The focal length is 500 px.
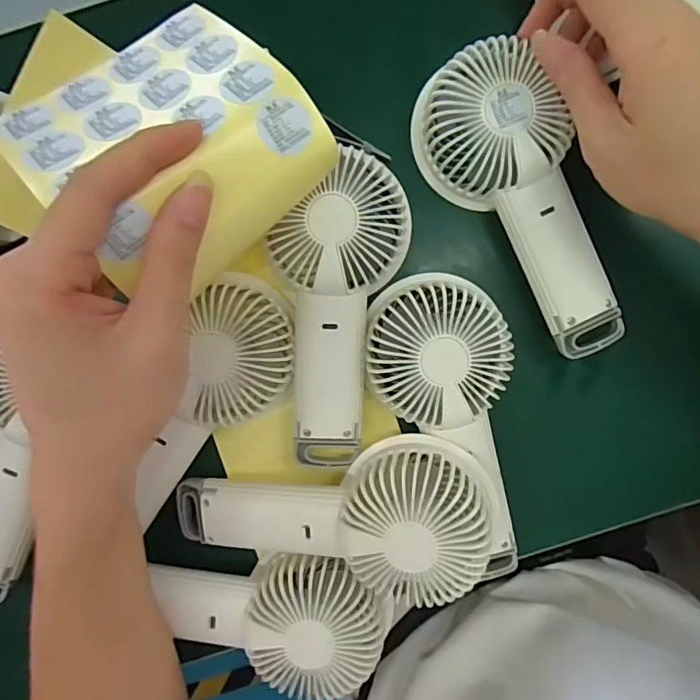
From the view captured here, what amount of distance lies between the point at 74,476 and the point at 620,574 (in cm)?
35.7

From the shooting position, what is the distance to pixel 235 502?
11.37 inches

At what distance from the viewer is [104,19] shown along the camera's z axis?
0.263m

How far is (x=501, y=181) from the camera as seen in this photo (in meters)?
0.272

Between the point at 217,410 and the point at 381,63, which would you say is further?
the point at 381,63

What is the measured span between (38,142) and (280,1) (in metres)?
0.181

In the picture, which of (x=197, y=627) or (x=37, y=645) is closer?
(x=37, y=645)

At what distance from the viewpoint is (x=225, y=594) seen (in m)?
0.297

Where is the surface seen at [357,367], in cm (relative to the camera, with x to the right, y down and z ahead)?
(0.5, 0.9, 28.6)

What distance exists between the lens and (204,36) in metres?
0.224

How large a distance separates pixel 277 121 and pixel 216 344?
4.64 inches

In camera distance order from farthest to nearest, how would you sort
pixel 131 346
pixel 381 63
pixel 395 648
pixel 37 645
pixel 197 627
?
pixel 395 648 → pixel 381 63 → pixel 197 627 → pixel 37 645 → pixel 131 346

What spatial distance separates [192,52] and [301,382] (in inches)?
6.65

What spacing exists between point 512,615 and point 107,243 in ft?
1.070

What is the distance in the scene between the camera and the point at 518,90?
0.849 feet

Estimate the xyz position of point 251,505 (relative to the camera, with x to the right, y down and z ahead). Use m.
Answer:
(-0.055, 0.087, 0.285)

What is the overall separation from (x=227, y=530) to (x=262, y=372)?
0.096 meters

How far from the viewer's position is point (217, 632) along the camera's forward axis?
0.295 meters

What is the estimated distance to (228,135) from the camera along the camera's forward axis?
0.203 metres

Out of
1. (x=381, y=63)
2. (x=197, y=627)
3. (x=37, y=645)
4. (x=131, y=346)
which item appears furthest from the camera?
(x=381, y=63)

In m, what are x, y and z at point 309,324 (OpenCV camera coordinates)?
(-0.022, -0.015, 0.280)

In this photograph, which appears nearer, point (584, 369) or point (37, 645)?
point (37, 645)

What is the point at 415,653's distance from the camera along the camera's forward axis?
36.0 cm
